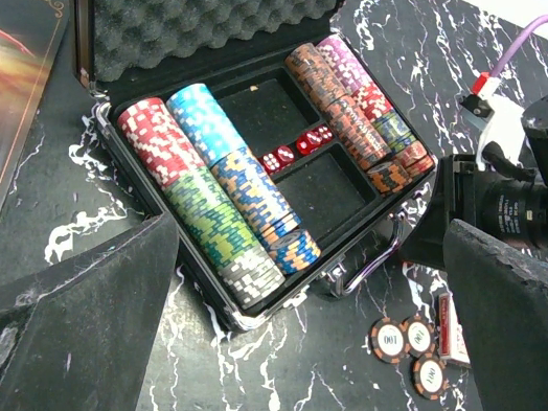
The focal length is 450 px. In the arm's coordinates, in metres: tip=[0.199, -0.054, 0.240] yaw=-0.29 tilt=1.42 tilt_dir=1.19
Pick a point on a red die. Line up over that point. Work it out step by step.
Red die: at (271, 163)
Going straight down, the gripper lands at: (152, 332)
Error right in the image ≈ 0.074 m
Error up in the image ≈ 0.148 m
Image right, in the arm's axes = (cos(yaw), sin(yaw)) = (cos(-0.29), sin(-0.29)) = (0.958, -0.286)
Image up, in the arm's axes = (-sin(yaw), cos(yaw)) = (0.286, 0.958)
Move = error right × image right + error up × image up = 0.074 × (0.958, -0.286) + 0.148 × (0.286, 0.958) = (0.113, 0.121) m
Goal = tip + move = (0.199, -0.054) + (0.113, 0.121) = (0.312, 0.067) m
Length of the move = √(0.113² + 0.121²) = 0.166 m
Lined up already (within 0.02 m)? 0.166 ≥ 0.02, so no
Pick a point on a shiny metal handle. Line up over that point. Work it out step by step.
Shiny metal handle: at (336, 275)
Going straight down, the gripper lands at: (152, 332)
Error right in the image ≈ 0.138 m
Error up in the image ≈ 0.055 m
Image right, in the arm's axes = (cos(yaw), sin(yaw)) = (cos(-0.29), sin(-0.29)) = (0.958, -0.286)
Image up, in the arm's axes = (-sin(yaw), cos(yaw)) = (0.286, 0.958)
Move = error right × image right + error up × image up = 0.138 × (0.958, -0.286) + 0.055 × (0.286, 0.958) = (0.148, 0.013) m
Goal = tip + move = (0.199, -0.054) + (0.148, 0.013) = (0.347, -0.041) m
Length of the move = √(0.148² + 0.013²) = 0.149 m
Lined up already (within 0.02 m)? 0.149 ≥ 0.02, so no
